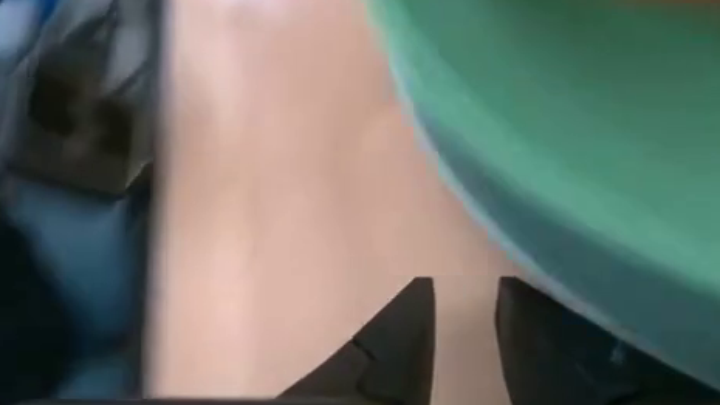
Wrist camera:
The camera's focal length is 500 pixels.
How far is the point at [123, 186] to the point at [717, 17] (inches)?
7.5 inches
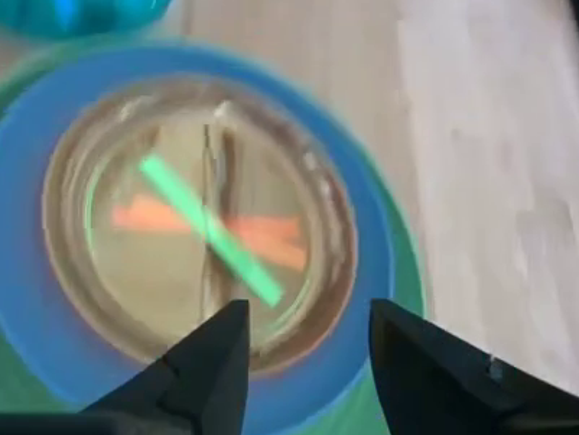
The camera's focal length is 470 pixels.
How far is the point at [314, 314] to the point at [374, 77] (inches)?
8.5 inches
